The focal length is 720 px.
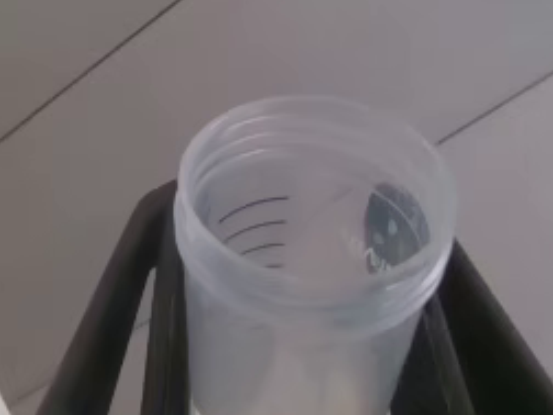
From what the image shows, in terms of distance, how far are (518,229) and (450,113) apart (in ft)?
0.725

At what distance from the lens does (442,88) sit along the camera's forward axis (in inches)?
39.84

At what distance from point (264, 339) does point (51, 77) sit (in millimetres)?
1131

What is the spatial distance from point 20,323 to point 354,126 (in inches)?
46.60

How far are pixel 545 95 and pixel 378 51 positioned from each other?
230mm

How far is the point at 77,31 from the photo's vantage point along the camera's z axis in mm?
1114

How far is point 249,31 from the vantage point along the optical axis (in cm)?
107.0

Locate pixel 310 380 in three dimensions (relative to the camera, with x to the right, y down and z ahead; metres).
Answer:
(0.004, 0.023, 0.096)

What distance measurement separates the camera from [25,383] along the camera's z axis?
3.907ft

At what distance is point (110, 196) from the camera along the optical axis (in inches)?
44.79

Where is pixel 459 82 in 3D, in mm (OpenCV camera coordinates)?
(249, -170, 1007)

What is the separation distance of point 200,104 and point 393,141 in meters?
1.000

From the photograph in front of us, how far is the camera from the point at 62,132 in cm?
114.8

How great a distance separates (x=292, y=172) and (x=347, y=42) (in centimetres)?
95.3

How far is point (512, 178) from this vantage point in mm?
916

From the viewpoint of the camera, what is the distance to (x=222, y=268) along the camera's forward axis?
0.089 metres

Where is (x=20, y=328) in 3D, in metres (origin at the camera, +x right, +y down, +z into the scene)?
(-0.441, 0.208, 1.190)

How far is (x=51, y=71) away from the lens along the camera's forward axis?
3.724ft
